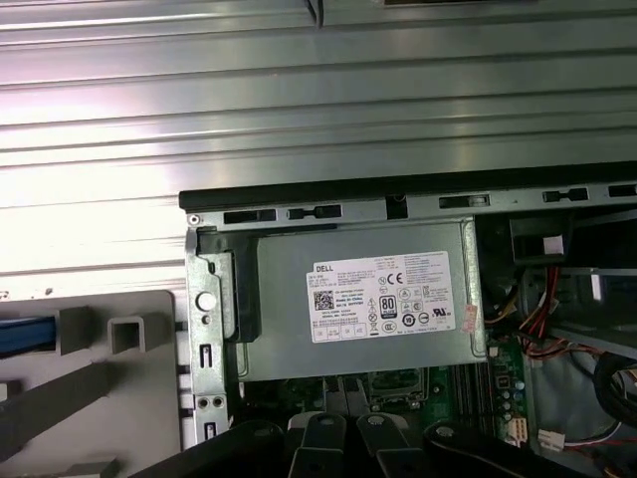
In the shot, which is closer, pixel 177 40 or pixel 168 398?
pixel 168 398

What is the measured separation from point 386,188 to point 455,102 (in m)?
0.231

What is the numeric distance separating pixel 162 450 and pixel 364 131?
0.349 meters

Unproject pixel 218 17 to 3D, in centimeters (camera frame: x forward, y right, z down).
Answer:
(38.2, -9.8, -22.2)

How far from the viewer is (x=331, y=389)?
148 millimetres

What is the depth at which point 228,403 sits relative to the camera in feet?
0.639

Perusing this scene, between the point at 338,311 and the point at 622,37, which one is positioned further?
the point at 622,37

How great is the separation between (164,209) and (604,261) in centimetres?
35.9

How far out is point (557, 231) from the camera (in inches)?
8.56

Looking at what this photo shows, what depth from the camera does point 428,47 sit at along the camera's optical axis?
1.259ft

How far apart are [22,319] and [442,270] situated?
0.317 m

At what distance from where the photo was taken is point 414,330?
211mm

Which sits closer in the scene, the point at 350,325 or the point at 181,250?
the point at 350,325

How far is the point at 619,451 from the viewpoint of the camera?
359 millimetres

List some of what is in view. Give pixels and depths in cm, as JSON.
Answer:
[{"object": "grey fixture", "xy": [150, 399], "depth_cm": 35.5}, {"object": "case wall", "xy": [211, 300], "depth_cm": 19.7}, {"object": "white sticker", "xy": [383, 297], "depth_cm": 21.1}, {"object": "disk", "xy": [22, 338], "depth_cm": 28.7}]

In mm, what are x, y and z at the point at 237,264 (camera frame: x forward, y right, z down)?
(201, -41, 10)

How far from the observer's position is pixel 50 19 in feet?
1.243

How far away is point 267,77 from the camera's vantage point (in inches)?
14.92
